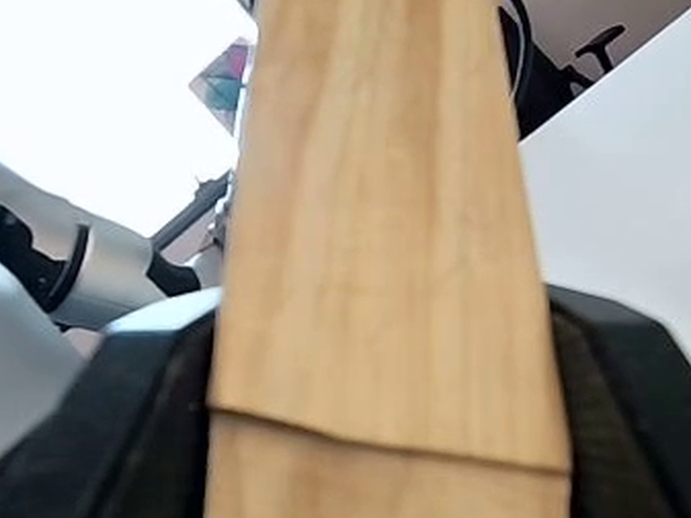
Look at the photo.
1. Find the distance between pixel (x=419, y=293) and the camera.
~0.07 m
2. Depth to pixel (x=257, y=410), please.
~0.06 m
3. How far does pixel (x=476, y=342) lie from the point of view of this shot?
~0.07 m
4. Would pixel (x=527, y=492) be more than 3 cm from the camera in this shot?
Yes
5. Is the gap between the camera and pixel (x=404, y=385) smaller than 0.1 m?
Yes
